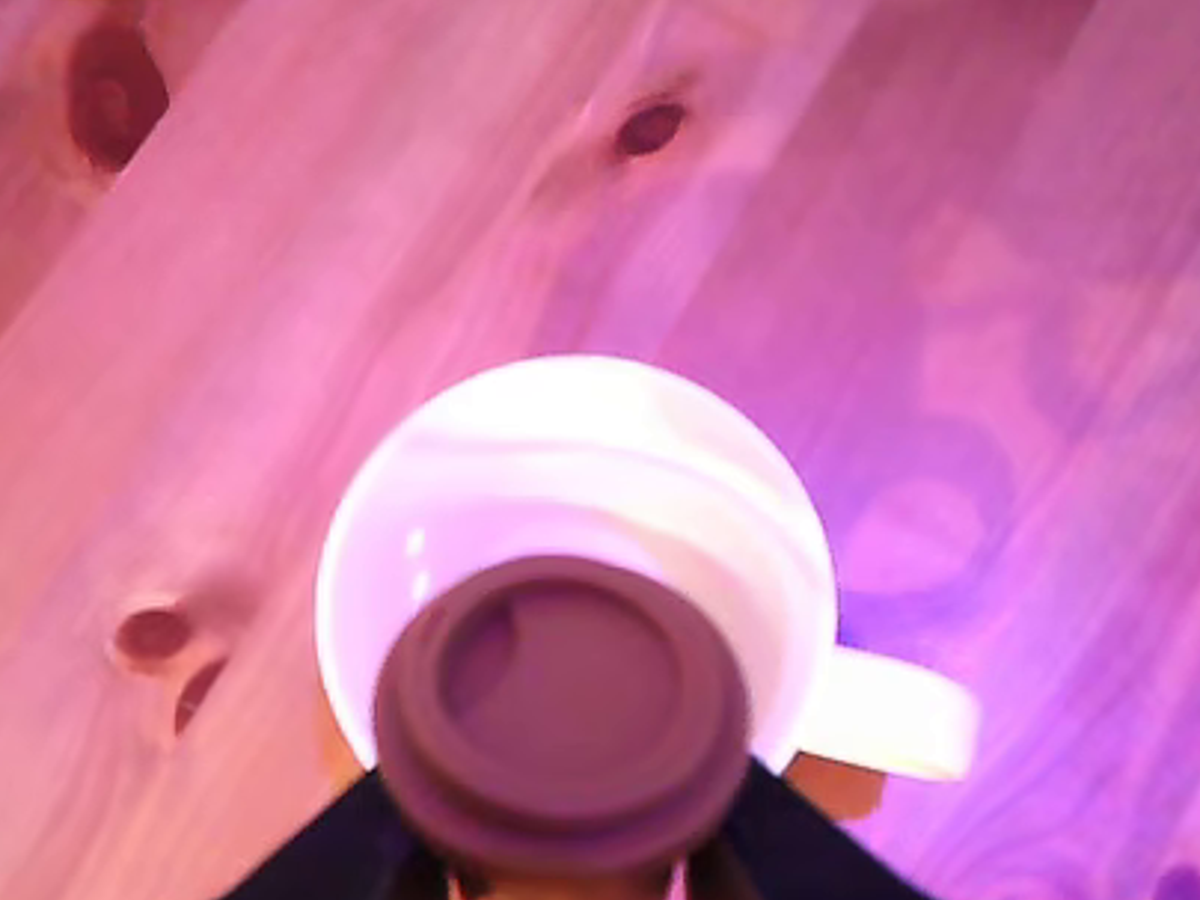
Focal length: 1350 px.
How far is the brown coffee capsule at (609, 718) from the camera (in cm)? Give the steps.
Actual size ≈ 2.5 cm
Opposite edges: (434, 845), (720, 638)
Size in pixels = √((720 − 434)² + (845 − 638)²) = 353 px
Distance from the camera = focal length × actual size / size in pixels = 1350 × 2.5 / 353 = 9.6 cm
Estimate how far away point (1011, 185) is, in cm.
30.6
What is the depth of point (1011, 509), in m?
0.284
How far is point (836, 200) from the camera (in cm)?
31.0
